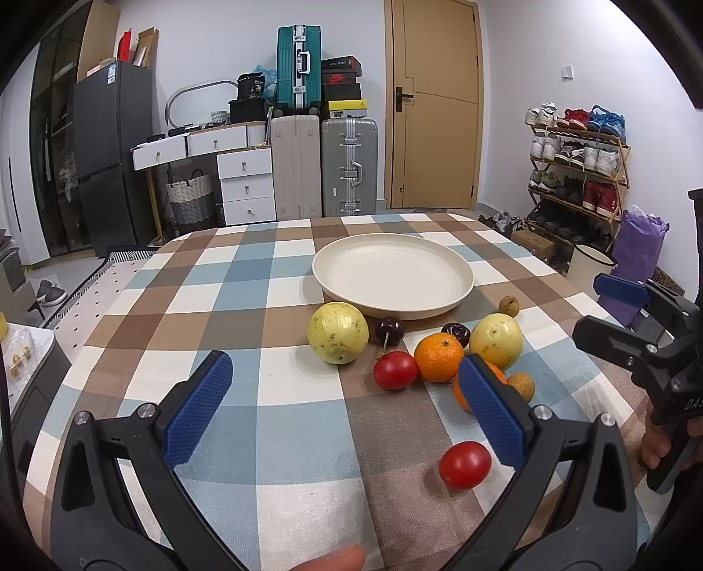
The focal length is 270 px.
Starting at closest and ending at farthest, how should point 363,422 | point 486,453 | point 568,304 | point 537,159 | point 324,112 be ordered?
point 486,453 < point 363,422 < point 568,304 < point 537,159 < point 324,112

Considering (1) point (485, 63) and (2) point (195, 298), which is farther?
(1) point (485, 63)

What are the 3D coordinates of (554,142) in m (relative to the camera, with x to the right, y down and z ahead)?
(1.229, -0.778, 1.073)

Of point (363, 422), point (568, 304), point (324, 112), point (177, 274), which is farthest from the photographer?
point (324, 112)

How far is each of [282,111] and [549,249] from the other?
70.23 inches

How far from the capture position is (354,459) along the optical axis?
144 millimetres

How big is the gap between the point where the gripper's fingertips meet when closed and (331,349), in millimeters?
71

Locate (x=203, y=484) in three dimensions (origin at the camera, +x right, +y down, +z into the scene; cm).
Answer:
(-9.0, 13.4, 11.6)

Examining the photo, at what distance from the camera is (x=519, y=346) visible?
176 millimetres

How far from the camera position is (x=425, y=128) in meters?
1.96

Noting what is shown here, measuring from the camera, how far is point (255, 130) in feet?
4.64

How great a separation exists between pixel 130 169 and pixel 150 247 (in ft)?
1.95

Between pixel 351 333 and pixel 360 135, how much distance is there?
5.087 feet

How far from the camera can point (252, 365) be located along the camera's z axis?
0.21 metres

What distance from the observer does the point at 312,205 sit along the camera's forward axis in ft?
5.53

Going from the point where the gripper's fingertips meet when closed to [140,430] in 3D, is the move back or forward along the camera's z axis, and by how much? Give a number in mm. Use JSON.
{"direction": "back", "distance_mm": 82}

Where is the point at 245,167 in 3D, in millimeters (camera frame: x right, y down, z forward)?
(-597, -657, 1476)

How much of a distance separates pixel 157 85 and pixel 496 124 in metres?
2.90

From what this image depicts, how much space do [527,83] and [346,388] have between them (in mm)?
2384

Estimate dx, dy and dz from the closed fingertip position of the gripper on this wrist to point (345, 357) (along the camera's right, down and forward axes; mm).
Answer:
(2, 28, 71)

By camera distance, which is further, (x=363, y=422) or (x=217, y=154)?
(x=217, y=154)

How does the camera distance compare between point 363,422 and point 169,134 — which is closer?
point 363,422

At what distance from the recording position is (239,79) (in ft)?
4.12

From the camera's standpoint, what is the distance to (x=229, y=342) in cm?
24.0

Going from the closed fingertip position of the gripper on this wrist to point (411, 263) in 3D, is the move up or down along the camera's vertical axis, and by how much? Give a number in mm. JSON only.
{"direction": "up", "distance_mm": 51}

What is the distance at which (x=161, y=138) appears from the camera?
1297 millimetres

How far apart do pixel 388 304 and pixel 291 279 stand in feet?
0.43
